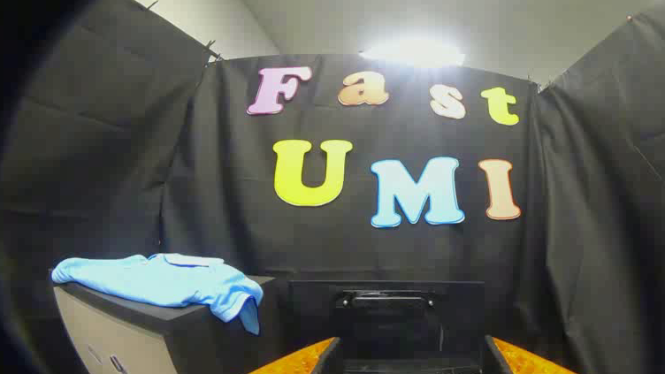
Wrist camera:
Compute the depth difference, the point at (423,259) minus the point at (464,359). Answer: ~23.4 in.
Let me know the depth of the point at (371,194). Answer: ~43.4 in.
I'd like the distance from the camera to the point at (520,103). Answer: ~45.7 in.
how far the point at (423,259) from the point at (464,359) Answer: ~23.9 in.
In this picture, how far from the camera is the point at (351,118)? Answer: ~48.5 in.
Say the depth of the point at (363,183). Answer: ~44.3 in.
